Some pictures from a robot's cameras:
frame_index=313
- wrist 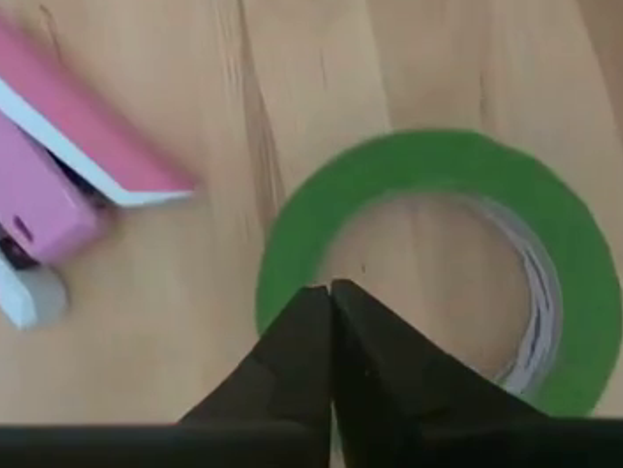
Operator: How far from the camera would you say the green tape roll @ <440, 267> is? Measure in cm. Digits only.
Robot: 21.9
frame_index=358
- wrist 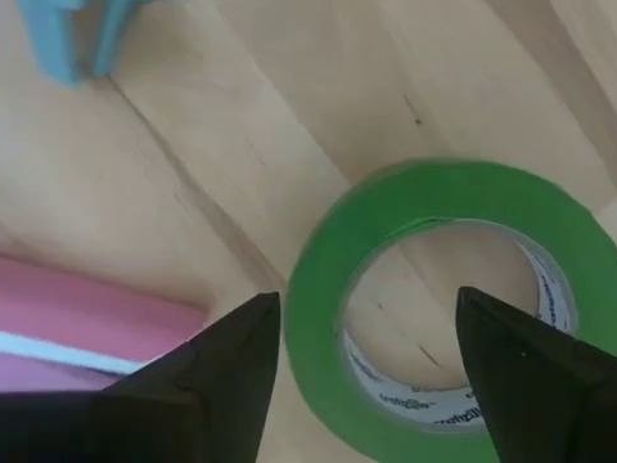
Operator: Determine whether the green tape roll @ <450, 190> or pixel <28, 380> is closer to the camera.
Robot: green tape roll @ <450, 190>
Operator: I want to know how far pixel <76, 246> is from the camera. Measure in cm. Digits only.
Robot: 17.6
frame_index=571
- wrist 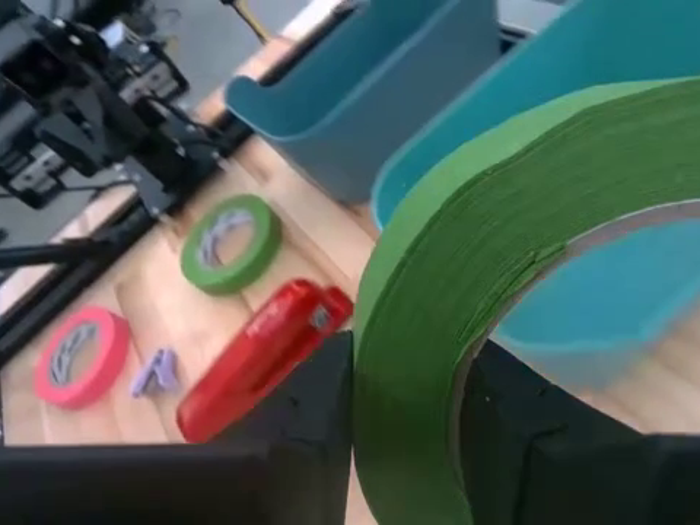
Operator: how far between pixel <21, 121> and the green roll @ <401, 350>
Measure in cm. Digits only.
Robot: 44.7
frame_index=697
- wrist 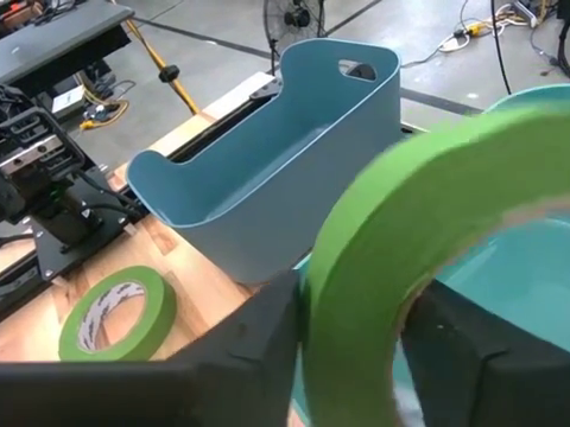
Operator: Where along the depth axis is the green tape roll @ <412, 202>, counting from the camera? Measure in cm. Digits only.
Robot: 7.8
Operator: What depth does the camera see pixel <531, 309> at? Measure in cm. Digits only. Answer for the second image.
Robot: 16.3
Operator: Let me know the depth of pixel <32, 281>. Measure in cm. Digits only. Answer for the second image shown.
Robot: 16.6
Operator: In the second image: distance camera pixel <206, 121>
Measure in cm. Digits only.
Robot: 16.0
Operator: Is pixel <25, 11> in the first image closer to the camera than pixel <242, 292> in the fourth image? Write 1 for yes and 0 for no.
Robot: 1
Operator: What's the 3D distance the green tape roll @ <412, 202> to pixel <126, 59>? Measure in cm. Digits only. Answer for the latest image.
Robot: 489.4
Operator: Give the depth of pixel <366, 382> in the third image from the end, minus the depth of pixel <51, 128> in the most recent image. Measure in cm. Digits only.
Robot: -18.0
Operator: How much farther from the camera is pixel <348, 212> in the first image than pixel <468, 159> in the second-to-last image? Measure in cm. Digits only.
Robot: 10.7
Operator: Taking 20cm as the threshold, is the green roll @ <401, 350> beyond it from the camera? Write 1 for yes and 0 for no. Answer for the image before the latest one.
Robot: 0
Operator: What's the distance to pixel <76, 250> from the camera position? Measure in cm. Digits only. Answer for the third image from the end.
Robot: 17.7
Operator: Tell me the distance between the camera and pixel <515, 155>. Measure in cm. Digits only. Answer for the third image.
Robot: 7.4
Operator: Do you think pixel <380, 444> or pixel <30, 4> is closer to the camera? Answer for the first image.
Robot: pixel <380, 444>
